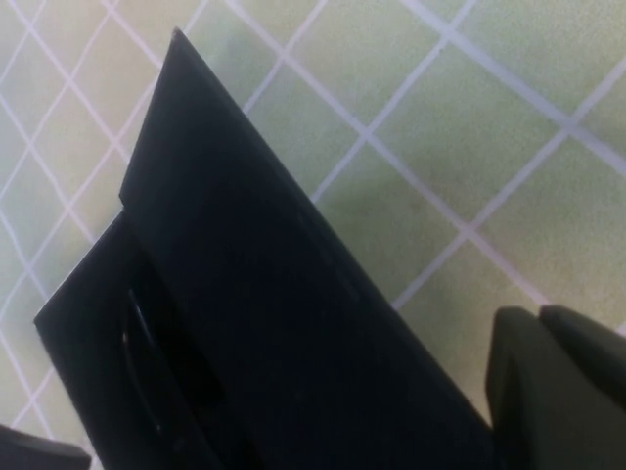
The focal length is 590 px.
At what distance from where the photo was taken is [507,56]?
0.202 meters

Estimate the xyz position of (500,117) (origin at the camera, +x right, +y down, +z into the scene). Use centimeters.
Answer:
(6.4, -4.4, 20.1)

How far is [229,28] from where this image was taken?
270 mm

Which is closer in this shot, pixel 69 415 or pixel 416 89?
pixel 416 89

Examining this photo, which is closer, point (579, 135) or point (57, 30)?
point (579, 135)

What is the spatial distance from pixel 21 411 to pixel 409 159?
253mm

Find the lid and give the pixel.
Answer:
[275,295]

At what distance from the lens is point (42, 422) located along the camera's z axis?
0.316 meters

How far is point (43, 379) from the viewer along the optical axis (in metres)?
0.318

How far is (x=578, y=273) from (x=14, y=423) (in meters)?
0.297

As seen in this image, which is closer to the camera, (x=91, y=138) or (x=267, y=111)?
(x=267, y=111)

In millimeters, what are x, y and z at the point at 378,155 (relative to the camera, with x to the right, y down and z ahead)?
(25, -35, 224)

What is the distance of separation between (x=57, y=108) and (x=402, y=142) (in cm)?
21.3

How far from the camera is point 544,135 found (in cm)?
19.3

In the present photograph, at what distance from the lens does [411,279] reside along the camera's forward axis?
21.3cm

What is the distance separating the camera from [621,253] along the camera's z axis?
17.9cm

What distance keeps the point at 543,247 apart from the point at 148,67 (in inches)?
8.21

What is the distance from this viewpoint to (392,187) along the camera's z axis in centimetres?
22.0
